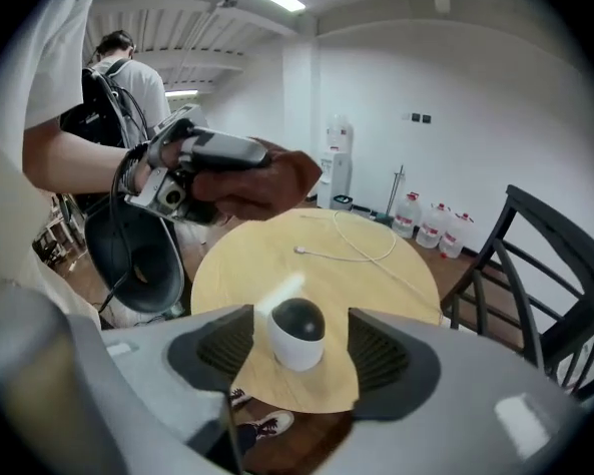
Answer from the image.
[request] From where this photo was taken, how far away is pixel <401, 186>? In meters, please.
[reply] 1.401 meters.
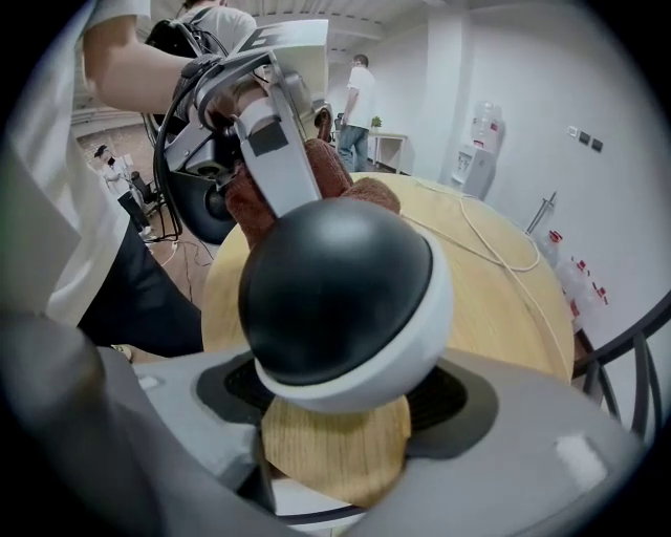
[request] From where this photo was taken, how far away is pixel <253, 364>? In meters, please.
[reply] 0.075 meters.
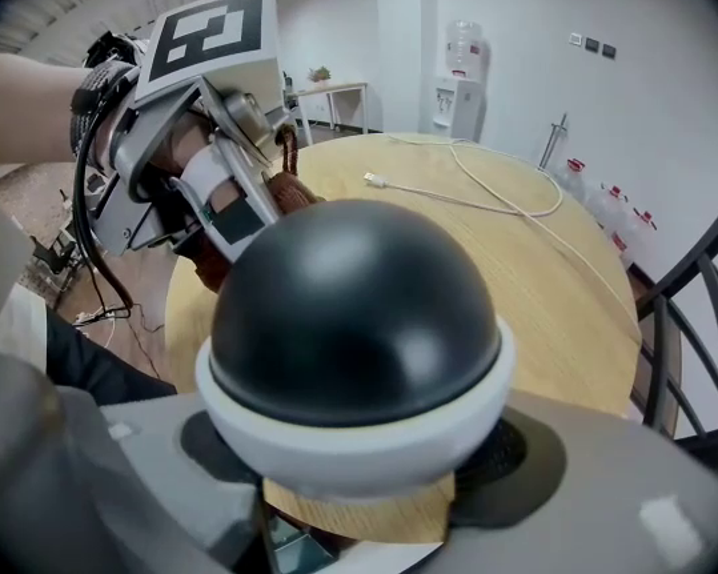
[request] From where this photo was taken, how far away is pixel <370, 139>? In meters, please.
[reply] 0.351 meters.
